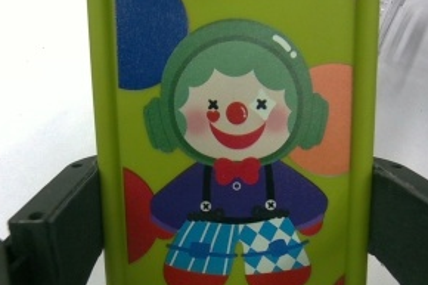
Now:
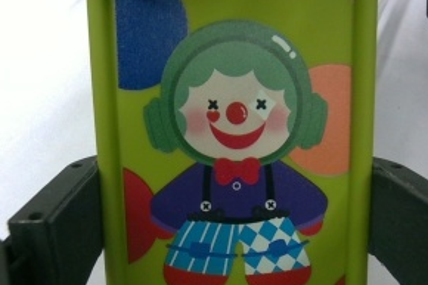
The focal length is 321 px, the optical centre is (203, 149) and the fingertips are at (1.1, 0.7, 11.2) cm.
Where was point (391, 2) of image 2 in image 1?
[414, 18]
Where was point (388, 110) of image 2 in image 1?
[411, 112]
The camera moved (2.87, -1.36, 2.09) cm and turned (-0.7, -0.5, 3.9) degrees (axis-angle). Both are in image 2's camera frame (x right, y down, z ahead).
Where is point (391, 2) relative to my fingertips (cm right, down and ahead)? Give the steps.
Same point in image 1: (414, 18)
Lens distortion: small
Without the rotation = (414, 18) rotated by (0.7, 0.5, -3.9) degrees = (410, -2)
Disparity in x = 410 - 391 = 19 px
Pixels from centre = 410 - 203 = 207 px
Depth = (focal length * move right - pixels from centre * move ahead) / disparity = (321 * 2.87 - 207 * 2.09) / 19 = (921.27 - 432.63) / 19 = 488.64 / 19 = 25.7 cm
Right of the camera: about 15.3 cm
Down from the camera: about -12.0 cm
From the fingertips = (right, down, depth) - fingertips = (15.3, -12.0, 25.7) - (1.1, 0.7, 11.2) = (14.2, -12.7, 14.5) cm
Between the fingers? no
